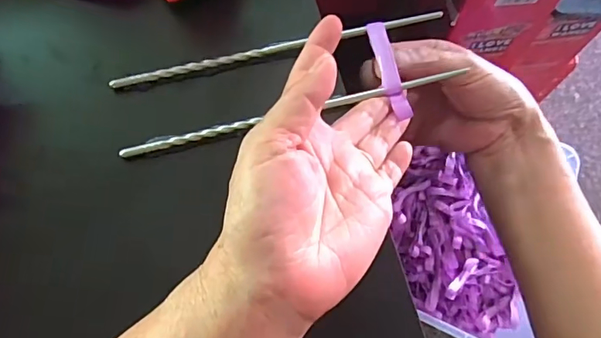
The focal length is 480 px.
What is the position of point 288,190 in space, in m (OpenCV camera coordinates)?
(-0.005, 0.009, 0.207)

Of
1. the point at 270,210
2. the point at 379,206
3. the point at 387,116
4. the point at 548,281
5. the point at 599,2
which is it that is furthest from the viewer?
the point at 599,2

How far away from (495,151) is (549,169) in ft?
0.118

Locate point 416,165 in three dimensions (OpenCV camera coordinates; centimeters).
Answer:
(15.6, -0.6, 65.5)

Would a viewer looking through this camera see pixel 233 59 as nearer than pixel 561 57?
Yes

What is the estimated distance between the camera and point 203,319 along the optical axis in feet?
0.668

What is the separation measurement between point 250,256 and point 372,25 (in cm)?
19.0

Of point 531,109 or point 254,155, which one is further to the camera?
point 531,109

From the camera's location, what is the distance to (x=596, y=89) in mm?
1185

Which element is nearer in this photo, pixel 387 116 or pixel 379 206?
pixel 379 206

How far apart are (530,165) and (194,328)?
0.252 m

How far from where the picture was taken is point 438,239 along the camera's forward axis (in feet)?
2.054

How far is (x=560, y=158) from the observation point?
0.343 metres

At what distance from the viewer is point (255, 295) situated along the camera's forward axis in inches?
7.99

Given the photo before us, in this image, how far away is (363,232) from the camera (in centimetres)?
23.3

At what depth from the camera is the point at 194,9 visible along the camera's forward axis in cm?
34.4

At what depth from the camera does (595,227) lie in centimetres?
33.8

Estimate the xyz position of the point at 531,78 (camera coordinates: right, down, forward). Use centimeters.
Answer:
(35.8, -14.1, 75.1)

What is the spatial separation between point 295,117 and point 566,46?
1.941ft

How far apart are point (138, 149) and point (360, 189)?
13.8 cm

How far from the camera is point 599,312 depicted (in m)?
0.310

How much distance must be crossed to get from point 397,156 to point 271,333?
5.10 inches

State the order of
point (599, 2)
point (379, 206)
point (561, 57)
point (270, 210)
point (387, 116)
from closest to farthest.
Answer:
point (270, 210)
point (379, 206)
point (387, 116)
point (599, 2)
point (561, 57)
